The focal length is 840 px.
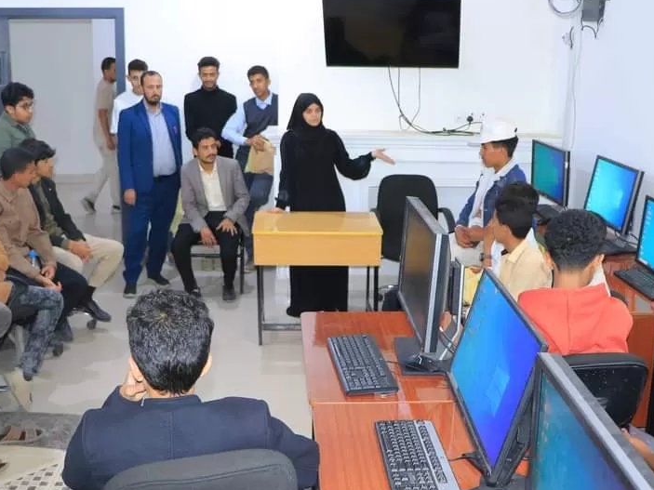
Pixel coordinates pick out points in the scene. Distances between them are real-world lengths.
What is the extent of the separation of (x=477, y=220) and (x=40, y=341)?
2435 millimetres

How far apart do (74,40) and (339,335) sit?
23.8ft

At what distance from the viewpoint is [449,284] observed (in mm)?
3248

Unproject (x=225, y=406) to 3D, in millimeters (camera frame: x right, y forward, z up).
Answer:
(-225, 1887, -360)

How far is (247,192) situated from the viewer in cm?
599

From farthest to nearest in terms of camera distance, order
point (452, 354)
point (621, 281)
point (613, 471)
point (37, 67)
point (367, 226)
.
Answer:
point (37, 67) > point (367, 226) > point (621, 281) > point (452, 354) > point (613, 471)

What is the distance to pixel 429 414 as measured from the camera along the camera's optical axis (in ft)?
8.48

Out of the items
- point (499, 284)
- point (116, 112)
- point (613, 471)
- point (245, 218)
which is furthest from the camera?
point (116, 112)

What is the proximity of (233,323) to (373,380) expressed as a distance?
9.32 ft

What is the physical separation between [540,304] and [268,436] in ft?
3.27

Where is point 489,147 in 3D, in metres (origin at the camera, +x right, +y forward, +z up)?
(0.86, 4.46, 0.52)

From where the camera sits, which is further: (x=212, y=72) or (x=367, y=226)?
(x=212, y=72)

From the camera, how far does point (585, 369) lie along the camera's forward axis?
2.28m

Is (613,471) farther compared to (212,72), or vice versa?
(212,72)

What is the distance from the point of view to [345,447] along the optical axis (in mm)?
2377

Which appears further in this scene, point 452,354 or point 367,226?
point 367,226

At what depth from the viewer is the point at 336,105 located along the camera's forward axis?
648cm

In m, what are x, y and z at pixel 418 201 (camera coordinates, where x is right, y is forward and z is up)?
(0.34, 3.11, 0.16)

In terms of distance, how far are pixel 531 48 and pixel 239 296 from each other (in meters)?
2.91

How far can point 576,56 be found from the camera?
5955 mm

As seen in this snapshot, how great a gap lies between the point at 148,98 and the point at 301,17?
131 cm

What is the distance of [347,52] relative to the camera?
20.6 ft

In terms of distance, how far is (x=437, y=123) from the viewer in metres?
6.50
